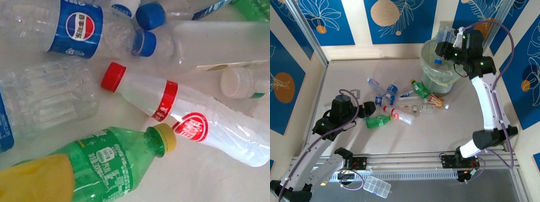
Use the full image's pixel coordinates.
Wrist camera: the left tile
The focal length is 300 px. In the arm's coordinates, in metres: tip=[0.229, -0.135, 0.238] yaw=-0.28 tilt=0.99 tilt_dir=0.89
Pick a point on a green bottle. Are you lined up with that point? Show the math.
Green bottle: pixel (113, 170)
Going straight down, the gripper lands at: (58, 187)
Gap right in the image: about 0.031 m
Gap up in the image: about 0.012 m
Image right, in the arm's axes = (cos(yaw), sin(yaw)) = (cos(-0.28), sin(-0.28)) = (0.961, -0.276)
Image up, in the arm's axes = (-sin(yaw), cos(yaw)) = (0.276, 0.961)
Move = gap right * image right + gap up * image up = 0.031 * (0.961, -0.276) + 0.012 * (0.276, 0.961) = (0.033, 0.003) m
Goal = tip + move = (0.229, -0.135) + (0.033, 0.003) = (0.262, -0.132) m
Length of the move = sqrt(0.033^2 + 0.003^2) = 0.033 m
Lined up (within 0.02 m)? 0.033 >= 0.02, so no
